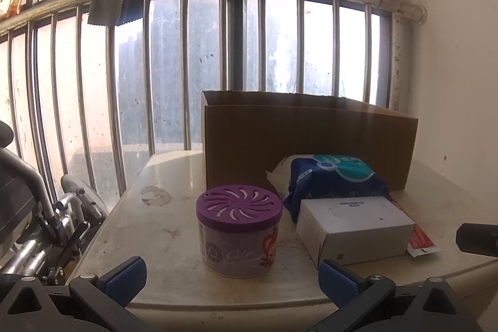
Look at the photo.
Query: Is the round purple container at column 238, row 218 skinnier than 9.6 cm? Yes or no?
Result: yes
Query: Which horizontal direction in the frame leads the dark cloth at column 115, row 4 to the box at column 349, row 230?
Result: right
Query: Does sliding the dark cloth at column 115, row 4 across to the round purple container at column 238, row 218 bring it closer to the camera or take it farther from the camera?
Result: closer
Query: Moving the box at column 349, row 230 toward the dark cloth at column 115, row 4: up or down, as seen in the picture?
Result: up
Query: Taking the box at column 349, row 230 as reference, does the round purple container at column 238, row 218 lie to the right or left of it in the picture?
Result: left
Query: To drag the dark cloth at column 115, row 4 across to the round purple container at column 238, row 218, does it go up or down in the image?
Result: down
